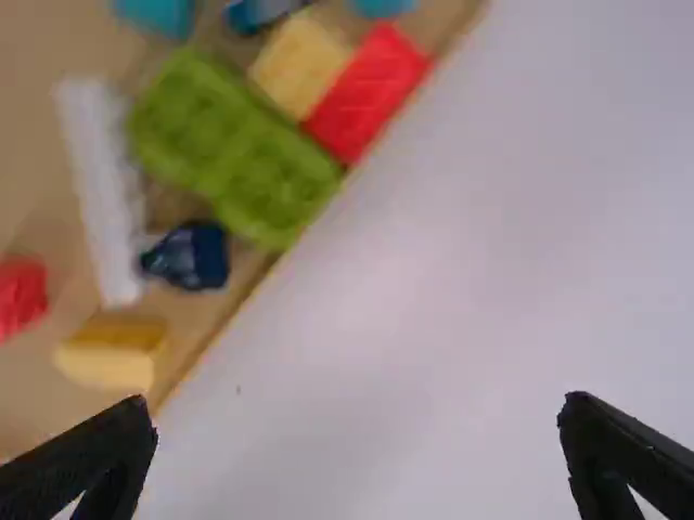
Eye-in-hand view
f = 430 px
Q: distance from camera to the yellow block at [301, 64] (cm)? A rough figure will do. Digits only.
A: 20
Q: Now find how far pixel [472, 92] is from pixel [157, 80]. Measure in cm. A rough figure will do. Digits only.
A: 16
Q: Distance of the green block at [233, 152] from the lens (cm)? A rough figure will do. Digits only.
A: 20
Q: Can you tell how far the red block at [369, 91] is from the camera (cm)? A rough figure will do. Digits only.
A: 21
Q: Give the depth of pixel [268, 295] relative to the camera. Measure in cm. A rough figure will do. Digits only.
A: 24
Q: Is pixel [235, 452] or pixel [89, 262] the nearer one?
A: pixel [89, 262]
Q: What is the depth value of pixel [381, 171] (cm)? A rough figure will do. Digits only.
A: 23
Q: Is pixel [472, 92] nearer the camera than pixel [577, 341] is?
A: yes
